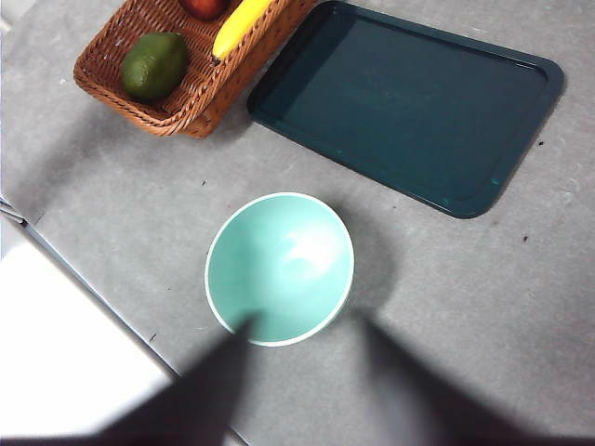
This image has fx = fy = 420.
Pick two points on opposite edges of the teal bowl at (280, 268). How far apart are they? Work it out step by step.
Physical size ≈ 12.0 cm
Edges: (279, 193), (279, 346)
Size in pixels = 346 - 193 = 153 px
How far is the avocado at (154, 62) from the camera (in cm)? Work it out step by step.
Physical size ≈ 7.6 cm
Edges: (154, 32), (154, 100)
Size in pixels = 100 - 32 = 68 px
Depth = focal length × physical size / size in pixels = 420 × 7.6 / 68 = 46.9 cm
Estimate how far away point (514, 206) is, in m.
0.34
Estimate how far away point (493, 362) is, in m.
0.30
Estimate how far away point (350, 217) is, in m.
0.38
